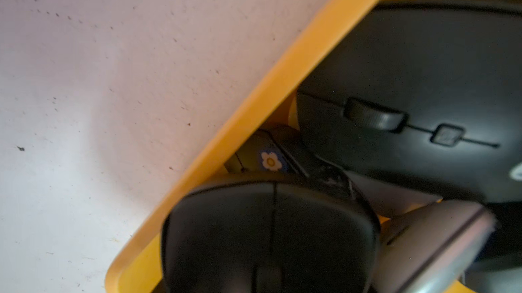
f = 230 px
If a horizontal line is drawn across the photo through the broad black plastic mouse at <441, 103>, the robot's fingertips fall below it.
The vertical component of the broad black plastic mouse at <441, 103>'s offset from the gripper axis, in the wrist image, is 69 mm up.
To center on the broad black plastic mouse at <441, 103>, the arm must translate right.
